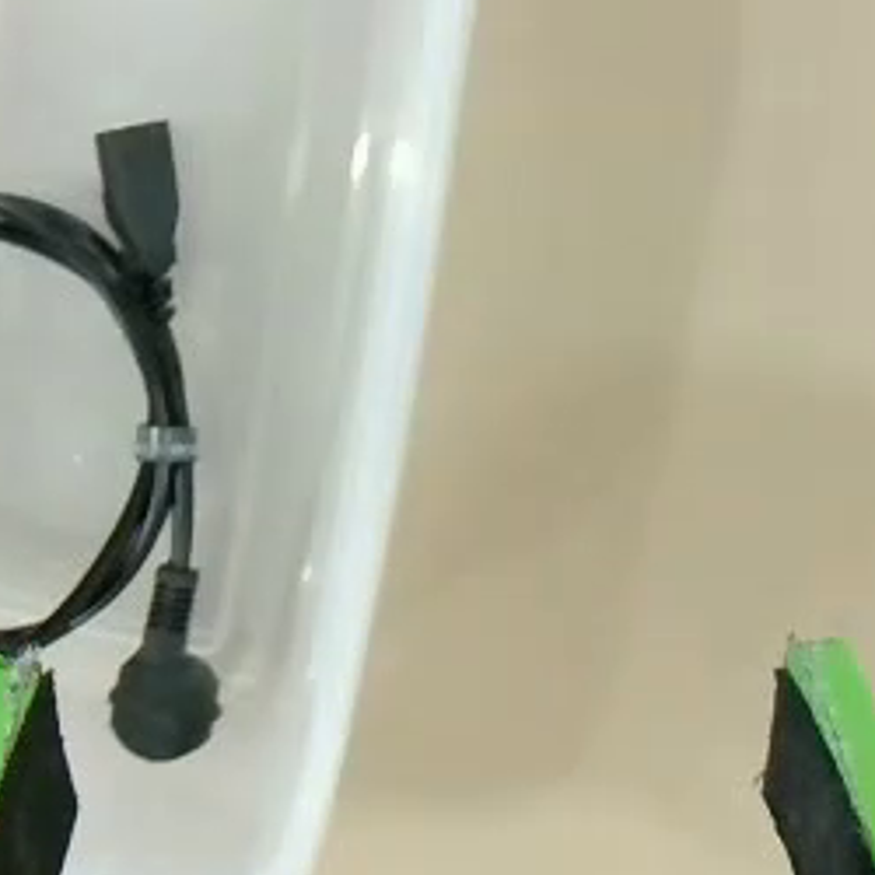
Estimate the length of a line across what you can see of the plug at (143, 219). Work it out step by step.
Real size ≈ 4.5 cm
Edge pixels: (132, 129), (151, 274)
Size in the image = sqrt((151 - 132)^2 + (274 - 129)^2) = 146 px
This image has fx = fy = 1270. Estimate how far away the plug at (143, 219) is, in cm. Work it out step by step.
Distance = focal length * real size / size in the image = 1270 * 4.5 / 146 = 39.1 cm
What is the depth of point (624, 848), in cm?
44.7
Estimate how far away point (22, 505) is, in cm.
42.5
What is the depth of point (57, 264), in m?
0.377
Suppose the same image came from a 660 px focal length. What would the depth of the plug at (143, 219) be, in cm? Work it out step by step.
Distance = focal length * real size / size in the image = 660 * 4.5 / 146 = 20.3 cm
